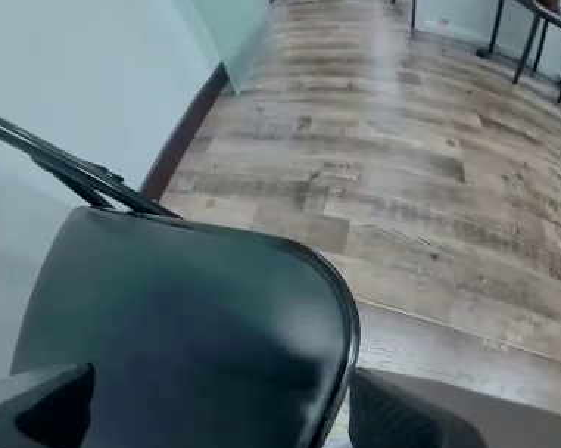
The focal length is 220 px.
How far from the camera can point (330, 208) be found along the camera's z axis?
2.103ft

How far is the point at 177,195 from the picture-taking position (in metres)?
0.758

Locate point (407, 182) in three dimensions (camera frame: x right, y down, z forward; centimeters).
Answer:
(36.9, -12.8, 65.1)

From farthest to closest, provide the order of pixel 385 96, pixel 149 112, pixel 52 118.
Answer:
pixel 385 96, pixel 149 112, pixel 52 118

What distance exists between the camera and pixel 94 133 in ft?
1.565

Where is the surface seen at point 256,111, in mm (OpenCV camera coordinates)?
(-79, -467, 902)

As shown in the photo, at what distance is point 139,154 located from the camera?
64.9 centimetres

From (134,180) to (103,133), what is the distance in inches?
7.45

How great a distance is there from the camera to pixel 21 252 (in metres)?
0.297

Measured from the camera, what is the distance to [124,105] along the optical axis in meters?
0.556

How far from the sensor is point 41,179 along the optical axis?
342mm

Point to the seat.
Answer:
(190, 394)

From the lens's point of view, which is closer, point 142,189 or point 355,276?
point 355,276

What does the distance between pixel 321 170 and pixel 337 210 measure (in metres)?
0.146

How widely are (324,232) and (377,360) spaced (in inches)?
13.30

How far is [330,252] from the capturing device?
0.582 meters

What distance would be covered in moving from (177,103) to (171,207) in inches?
16.69

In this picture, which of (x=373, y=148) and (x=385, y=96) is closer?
(x=373, y=148)
